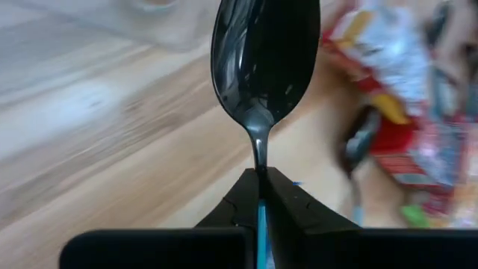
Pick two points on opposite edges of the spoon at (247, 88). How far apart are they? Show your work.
Physical size ~ 3.8 cm
Edges: (215, 88), (305, 88)
Apparent size = 305 - 215 = 90 px
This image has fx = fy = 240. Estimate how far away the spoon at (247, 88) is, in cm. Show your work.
Distance from the camera = focal length * physical size / apparent size = 240 * 3.8 / 90 = 10.1 cm
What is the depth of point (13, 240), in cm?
11.5
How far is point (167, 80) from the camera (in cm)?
16.2
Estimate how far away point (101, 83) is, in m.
0.143
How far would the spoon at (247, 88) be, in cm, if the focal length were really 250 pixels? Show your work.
Distance from the camera = focal length * physical size / apparent size = 250 * 3.8 / 90 = 10.6 cm
